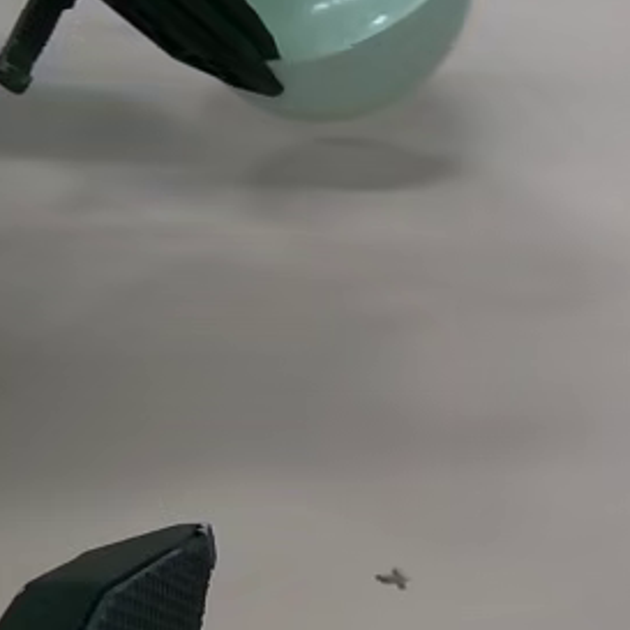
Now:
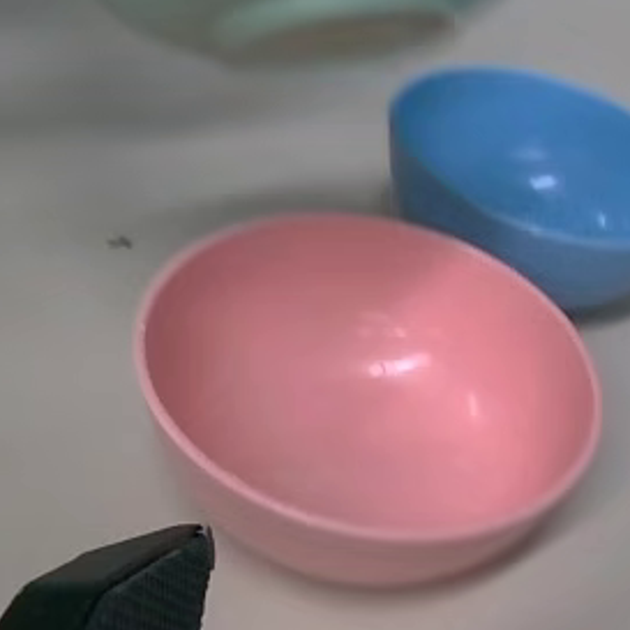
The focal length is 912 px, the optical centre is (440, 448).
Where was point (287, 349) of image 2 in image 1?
out of view
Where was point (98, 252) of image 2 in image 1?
[364, 588]
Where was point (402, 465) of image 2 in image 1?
out of view
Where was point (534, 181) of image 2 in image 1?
out of view
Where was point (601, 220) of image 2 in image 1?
out of view
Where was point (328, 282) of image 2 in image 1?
out of view
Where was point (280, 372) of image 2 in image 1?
out of view
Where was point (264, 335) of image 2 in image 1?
out of view
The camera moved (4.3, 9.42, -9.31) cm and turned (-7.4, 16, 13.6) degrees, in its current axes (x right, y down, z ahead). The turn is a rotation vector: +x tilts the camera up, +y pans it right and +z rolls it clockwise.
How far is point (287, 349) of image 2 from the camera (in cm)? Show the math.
In image 1: out of view, so can't triangulate
Depth ≈ 30.9 cm
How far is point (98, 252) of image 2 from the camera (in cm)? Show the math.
In image 1: (364, 588)
Lens distortion: small
With the camera's turn undone = (364, 588) rotated by (7.4, -16, -13.6) degrees = (123, 520)
Parallax in y = 520 − 252 = 268 px
Pixels from centre = 520 − 448 = 72 px
Depth = (focal length × move down − pixels from centre × move ahead) / parallax = (912 × 9.42 − 72 × (-9.31)) / 268 = (8591.04 − (-670.32)) / 268 = 9261.36 / 268 = 34.6 cm
